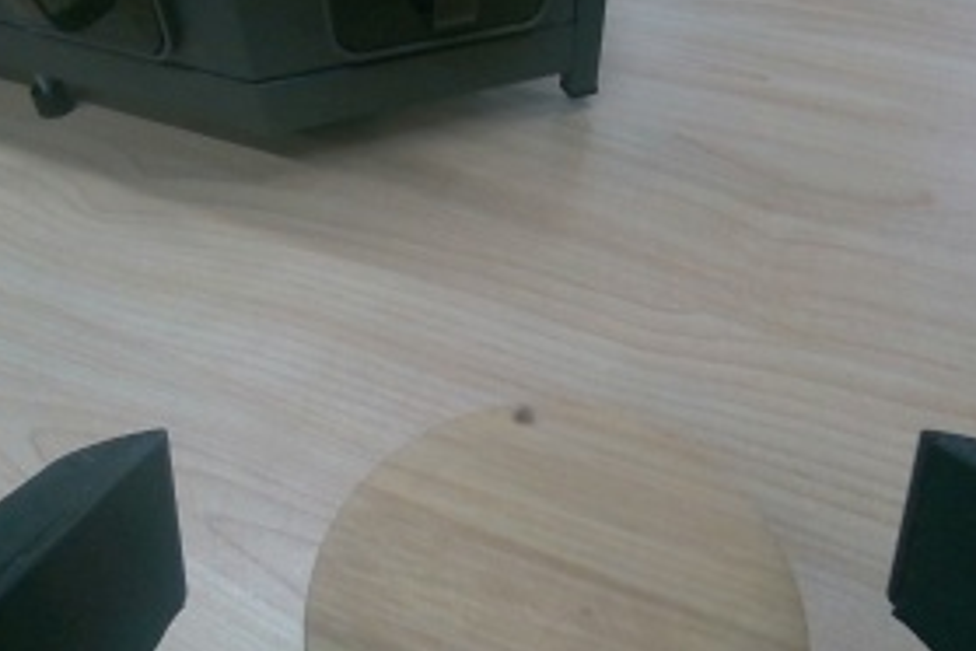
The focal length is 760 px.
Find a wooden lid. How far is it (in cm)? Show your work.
Pixel: (557, 607)
Edge pixels: (309, 614), (802, 614)
Size in pixels = 802 - 309 = 493 px
True size: about 6.4 cm
Depth = focal length * true size / size in pixels = 760 * 6.4 / 493 = 9.9 cm
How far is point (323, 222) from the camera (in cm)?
27.2
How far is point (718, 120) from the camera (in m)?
0.300
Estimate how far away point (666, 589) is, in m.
0.101
